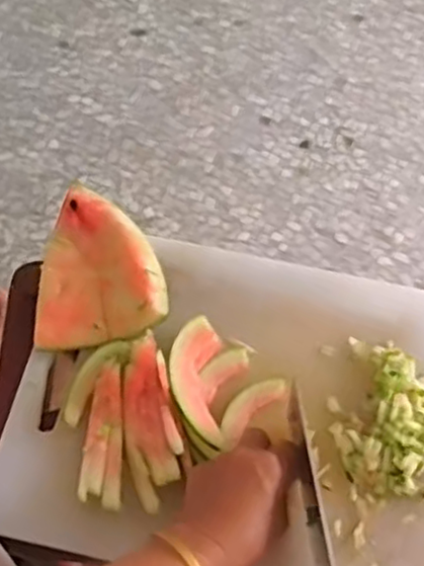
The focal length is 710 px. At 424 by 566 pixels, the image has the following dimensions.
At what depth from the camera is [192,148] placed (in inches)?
49.80

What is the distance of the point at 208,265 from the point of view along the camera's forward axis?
0.652 m

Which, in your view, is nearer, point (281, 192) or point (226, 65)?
point (281, 192)

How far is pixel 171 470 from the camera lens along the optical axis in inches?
20.49

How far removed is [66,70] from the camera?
134.9 cm

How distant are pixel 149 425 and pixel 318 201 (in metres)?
0.730

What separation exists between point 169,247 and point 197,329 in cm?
9.0

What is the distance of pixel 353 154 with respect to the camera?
1.267m

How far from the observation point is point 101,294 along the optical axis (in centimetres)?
62.2

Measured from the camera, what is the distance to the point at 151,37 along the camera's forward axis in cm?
140.0

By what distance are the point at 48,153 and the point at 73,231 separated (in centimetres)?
65.4

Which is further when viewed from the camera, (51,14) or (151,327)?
(51,14)

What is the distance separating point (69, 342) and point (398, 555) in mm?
320

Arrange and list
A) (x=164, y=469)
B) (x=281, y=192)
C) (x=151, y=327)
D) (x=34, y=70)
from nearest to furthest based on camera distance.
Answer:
(x=164, y=469)
(x=151, y=327)
(x=281, y=192)
(x=34, y=70)

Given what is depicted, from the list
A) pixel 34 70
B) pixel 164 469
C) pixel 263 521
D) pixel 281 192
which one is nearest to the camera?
pixel 263 521

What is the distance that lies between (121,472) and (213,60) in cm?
98.0

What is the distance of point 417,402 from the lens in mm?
573

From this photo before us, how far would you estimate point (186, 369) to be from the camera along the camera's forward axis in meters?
0.571

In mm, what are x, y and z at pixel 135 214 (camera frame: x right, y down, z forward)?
(-128, -111, 1200)

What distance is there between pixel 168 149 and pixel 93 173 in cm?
13.6

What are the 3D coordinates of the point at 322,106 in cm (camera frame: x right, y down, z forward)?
(19.7, -31.0, 132.5)

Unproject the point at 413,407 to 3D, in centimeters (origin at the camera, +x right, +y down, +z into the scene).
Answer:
(16.4, 10.2, 56.9)

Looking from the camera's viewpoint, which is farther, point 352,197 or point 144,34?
point 144,34
